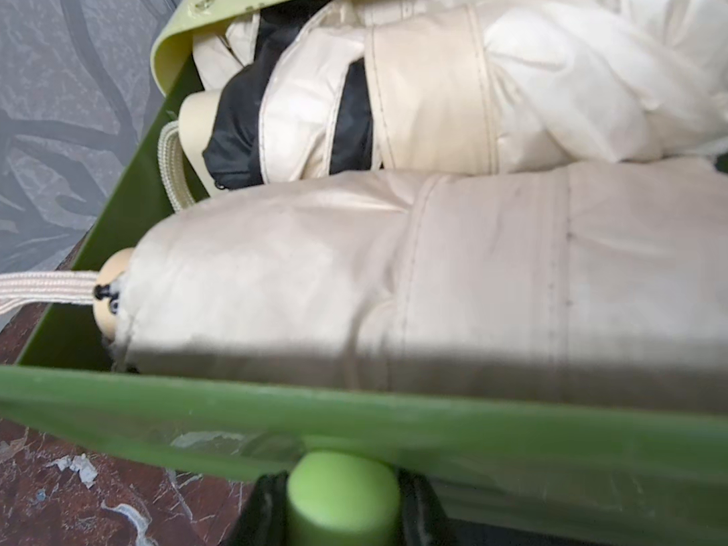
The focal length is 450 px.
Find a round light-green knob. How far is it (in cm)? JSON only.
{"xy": [343, 491], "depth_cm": 8.0}
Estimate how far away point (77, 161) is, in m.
0.575
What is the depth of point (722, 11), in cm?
9.0
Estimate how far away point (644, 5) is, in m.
0.095
